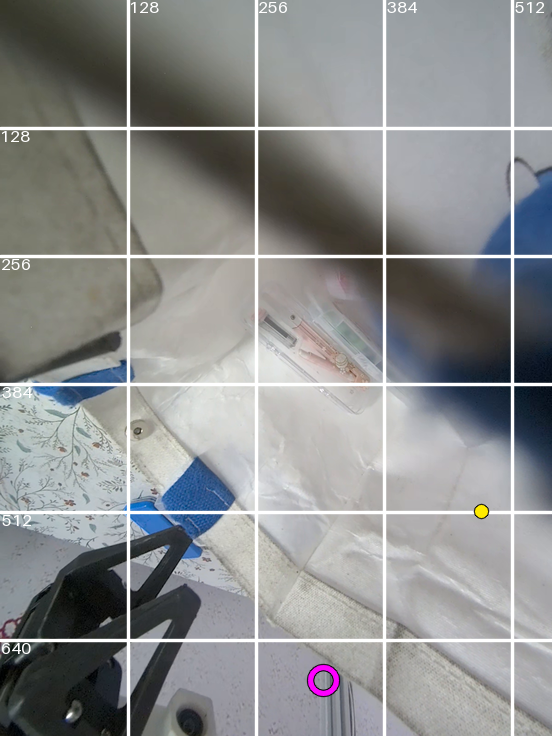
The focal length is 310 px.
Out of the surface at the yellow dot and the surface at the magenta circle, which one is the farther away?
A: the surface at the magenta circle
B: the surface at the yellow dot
A
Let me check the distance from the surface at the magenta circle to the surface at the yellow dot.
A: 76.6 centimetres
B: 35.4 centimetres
A
